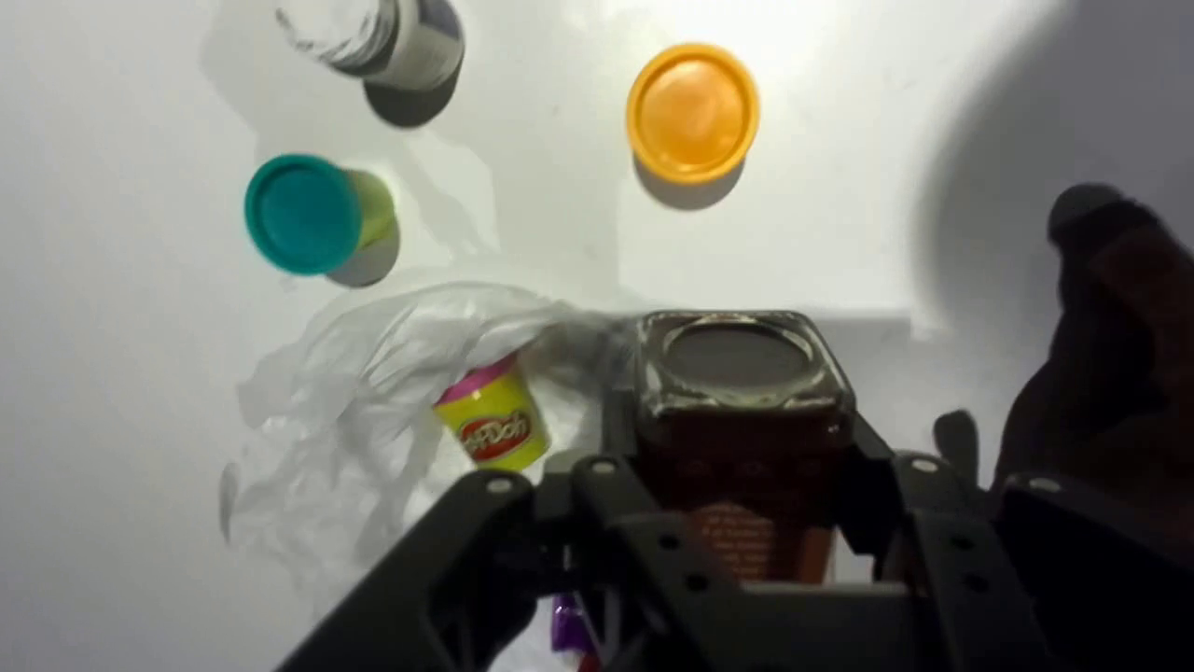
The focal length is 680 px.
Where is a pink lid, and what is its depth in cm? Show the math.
Position in the image: (487, 374)
Endpoints: (436, 402), (515, 357)
Span in the image = √((515 - 436)² + (402 - 357)²) = 91 px
Physical span ≈ 4.2 cm
Depth = focal length · physical span / span in the image = 680 · 4.2 / 91 = 31.4 cm
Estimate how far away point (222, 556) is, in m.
0.418
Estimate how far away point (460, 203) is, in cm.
33.7
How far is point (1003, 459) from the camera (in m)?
0.329
